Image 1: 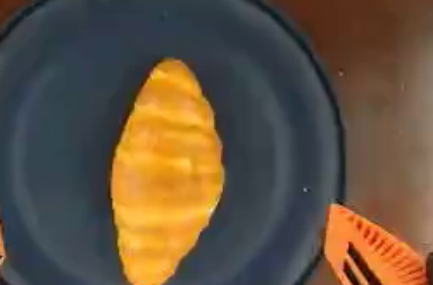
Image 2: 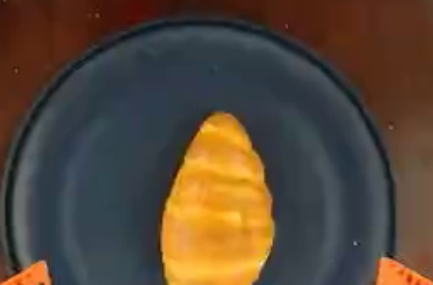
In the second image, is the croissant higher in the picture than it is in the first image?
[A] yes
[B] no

[B] no

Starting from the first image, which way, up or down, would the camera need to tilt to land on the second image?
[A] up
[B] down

[A] up

